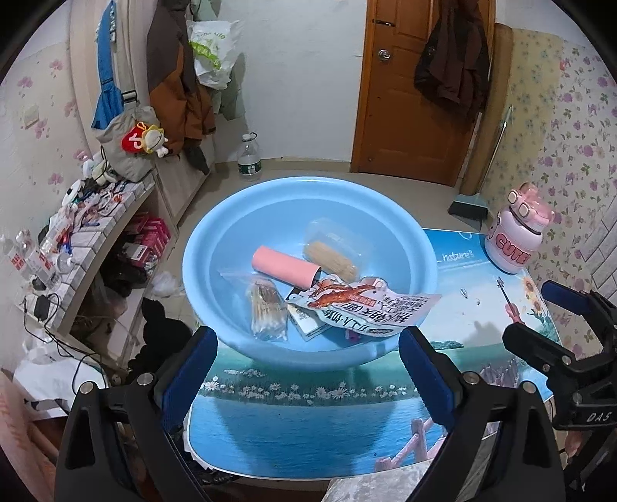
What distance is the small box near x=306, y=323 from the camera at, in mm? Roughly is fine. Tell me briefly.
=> 243 millimeters or so.
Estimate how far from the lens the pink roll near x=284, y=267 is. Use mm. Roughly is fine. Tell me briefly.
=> It's about 289 millimeters away.
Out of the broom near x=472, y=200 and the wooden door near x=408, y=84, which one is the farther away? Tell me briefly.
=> The broom is more distant.
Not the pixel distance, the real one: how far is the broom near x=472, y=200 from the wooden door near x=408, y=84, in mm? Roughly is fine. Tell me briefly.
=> Best guess: 855 millimeters.
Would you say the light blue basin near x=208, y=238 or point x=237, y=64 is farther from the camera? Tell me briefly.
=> Point x=237, y=64 is more distant.
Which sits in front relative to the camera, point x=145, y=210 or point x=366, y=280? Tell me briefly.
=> That's point x=366, y=280.
